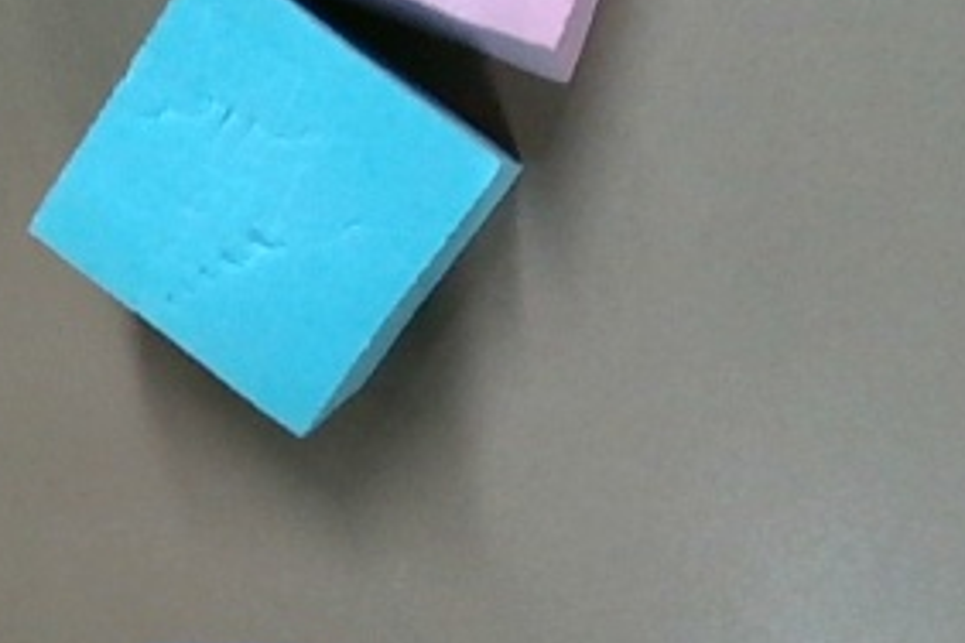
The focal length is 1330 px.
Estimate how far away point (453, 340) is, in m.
0.285
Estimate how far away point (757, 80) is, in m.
0.264
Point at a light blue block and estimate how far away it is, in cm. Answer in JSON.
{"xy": [261, 193], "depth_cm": 22.5}
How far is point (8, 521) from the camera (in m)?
0.309
